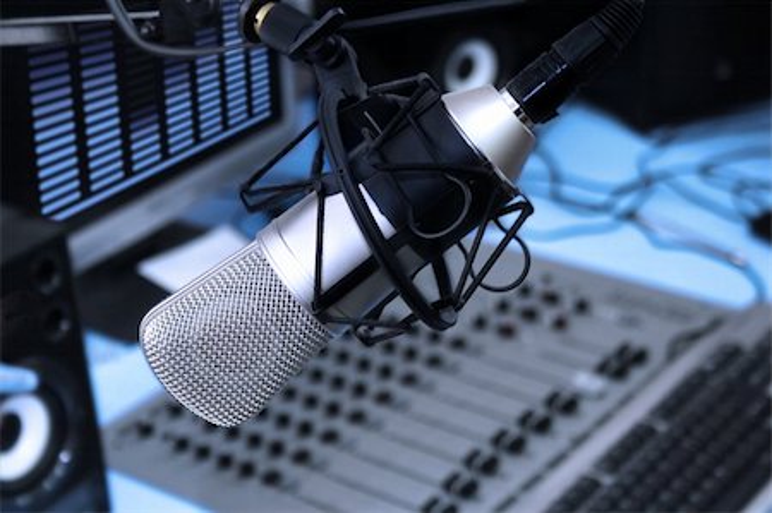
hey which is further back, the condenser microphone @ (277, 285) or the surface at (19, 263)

surface at (19, 263)

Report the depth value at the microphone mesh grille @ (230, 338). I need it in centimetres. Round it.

60

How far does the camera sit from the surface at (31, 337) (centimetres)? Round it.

87

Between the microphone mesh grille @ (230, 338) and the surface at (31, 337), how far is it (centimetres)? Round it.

30

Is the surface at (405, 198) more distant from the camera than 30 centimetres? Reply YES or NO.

YES

